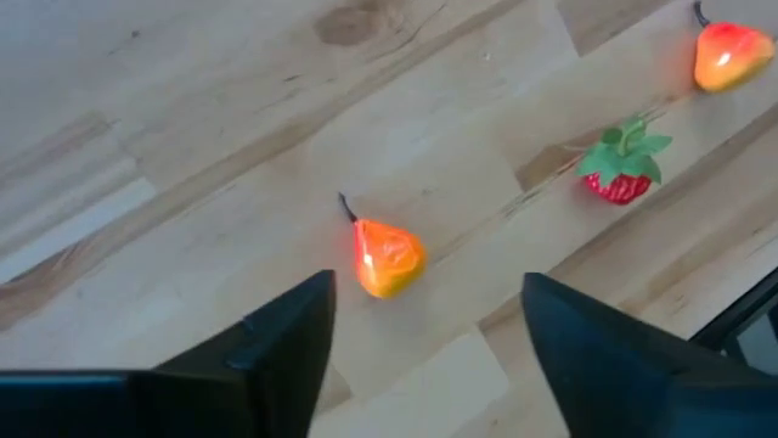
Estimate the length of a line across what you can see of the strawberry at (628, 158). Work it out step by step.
Actual span ≈ 3.5 cm
Edge pixels: (603, 198), (644, 135)
Span in the image = √((644 - 603)² + (198 - 135)²) = 75 px
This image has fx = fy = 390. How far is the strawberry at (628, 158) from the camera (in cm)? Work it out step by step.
Distance from the camera = focal length × actual span / span in the image = 390 × 3.5 / 75 = 18.2 cm
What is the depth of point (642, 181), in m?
0.19
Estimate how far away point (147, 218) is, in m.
0.16
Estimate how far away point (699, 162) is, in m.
0.24
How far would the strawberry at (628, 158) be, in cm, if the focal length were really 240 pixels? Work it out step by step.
Distance from the camera = focal length × actual span / span in the image = 240 × 3.5 / 75 = 11.2 cm
